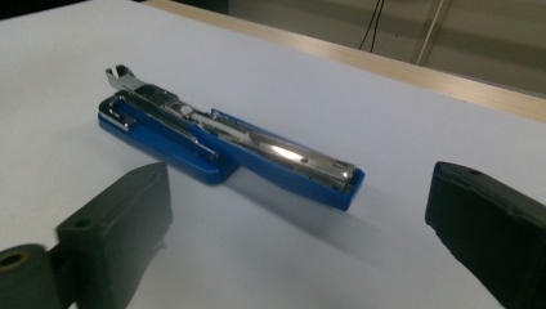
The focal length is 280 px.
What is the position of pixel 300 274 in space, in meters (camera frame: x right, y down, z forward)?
(0.015, 0.063, 0.146)

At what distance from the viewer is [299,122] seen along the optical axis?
0.241 meters

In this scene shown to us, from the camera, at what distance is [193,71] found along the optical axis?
1.000ft

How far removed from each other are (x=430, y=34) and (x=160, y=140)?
1357mm

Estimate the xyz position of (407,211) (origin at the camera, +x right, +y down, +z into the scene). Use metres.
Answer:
(0.085, 0.036, 0.176)

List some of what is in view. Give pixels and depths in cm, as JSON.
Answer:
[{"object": "stapler", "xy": [225, 140], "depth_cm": 17.3}]

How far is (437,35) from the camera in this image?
1.197 metres

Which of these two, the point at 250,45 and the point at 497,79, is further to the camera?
the point at 497,79

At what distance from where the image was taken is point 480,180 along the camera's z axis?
76mm

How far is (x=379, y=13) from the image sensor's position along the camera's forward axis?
124.5 cm

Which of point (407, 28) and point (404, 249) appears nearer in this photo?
point (404, 249)

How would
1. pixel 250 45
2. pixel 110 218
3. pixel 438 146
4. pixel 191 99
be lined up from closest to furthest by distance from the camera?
1. pixel 110 218
2. pixel 438 146
3. pixel 191 99
4. pixel 250 45

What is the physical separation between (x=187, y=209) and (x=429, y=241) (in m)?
0.145

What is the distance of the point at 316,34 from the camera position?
144.0 centimetres

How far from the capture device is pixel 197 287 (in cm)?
14.0

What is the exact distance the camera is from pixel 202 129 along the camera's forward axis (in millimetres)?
182

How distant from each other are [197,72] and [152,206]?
10.01 inches

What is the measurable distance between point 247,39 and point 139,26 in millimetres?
163
